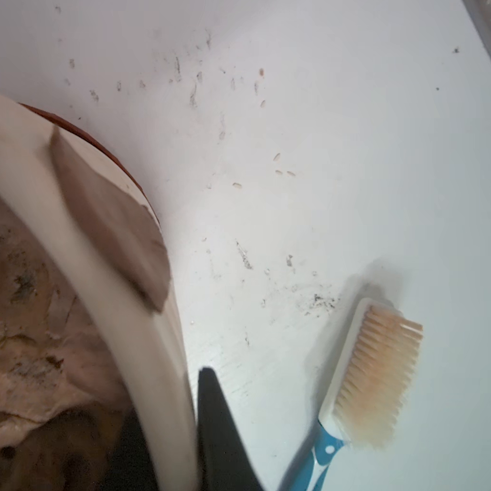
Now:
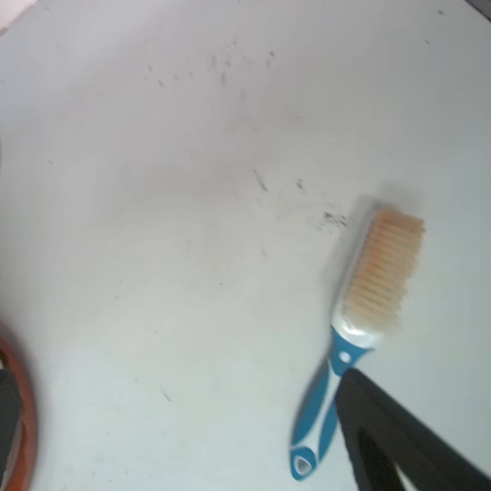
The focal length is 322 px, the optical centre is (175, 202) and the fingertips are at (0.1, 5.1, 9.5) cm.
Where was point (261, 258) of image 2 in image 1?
[245, 348]
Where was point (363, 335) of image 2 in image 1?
[351, 435]
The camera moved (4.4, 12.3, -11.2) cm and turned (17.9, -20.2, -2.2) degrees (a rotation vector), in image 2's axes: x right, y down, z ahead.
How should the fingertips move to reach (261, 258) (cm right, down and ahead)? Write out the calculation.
In image 1: (245, 348)
Lens distortion: small
Corrected for the turn = (245, 348) rotated by (-17.9, 20.2, 2.2) degrees = (409, 549)
Shift in y = 549 - 258 = 291 px
Pixels from centre = 549 - 202 = 347 px
Depth = (focal length * move down - pixels from centre * move ahead) / shift = (322 * 12.3 - 347 * (-11.2)) / 291 = (3960.6 - (-3886.4)) / 291 = 7847 / 291 = 27.0 cm
Right of the camera ≈ 7.2 cm
Down from the camera ≈ 4.4 cm
From the fingertips = (right, down, depth) - fingertips = (7.2, 4.4, 27.0) - (0.1, 5.1, 9.5) = (7.1, -0.7, 17.5) cm
Between the fingers? no
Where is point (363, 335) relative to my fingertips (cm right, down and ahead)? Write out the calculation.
In image 1: (351, 435)
Lens distortion: small
Corrected for the turn = (351, 435) rotated by (-17.9, 20.2, 2.2) degrees = (689, 851)
Shift in y = 851 - 335 = 516 px
Pixels from centre = 851 - 202 = 649 px
Depth = (focal length * move down - pixels from centre * move ahead) / shift = (322 * 12.3 - 649 * (-11.2)) / 516 = (3960.6 - (-7268.8)) / 516 = 11229.4 / 516 = 21.8 cm
Right of the camera ≈ 12.8 cm
Down from the camera ≈ 8.4 cm
From the fingertips = (right, down, depth) - fingertips = (12.8, 8.4, 21.8) - (0.1, 5.1, 9.5) = (12.7, 3.3, 12.3) cm
Between the fingers? no
